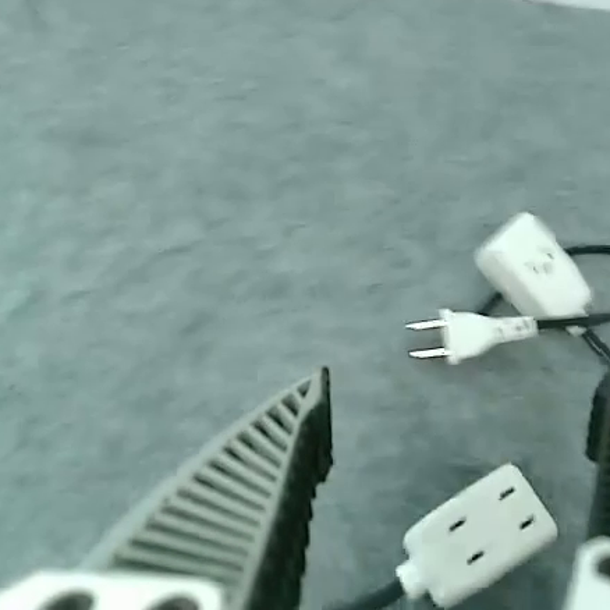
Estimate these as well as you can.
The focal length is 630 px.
Query: Does the width of the face-up outlet socket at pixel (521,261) fall short of 0.1 m? Reply YES or NO.
Result: YES
Query: Horizontally speaking, does the two-prong plug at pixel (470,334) need to move left or right to be in the middle of the image?
Result: Left
Query: Toward the face-up outlet socket at pixel (521,261), how far does the two-prong plug at pixel (470,334) need to go in each camera direction: left/right, up/down, forward/back? In m, please.
Result: 0.025 m right; 0.032 m up; 0.014 m forward
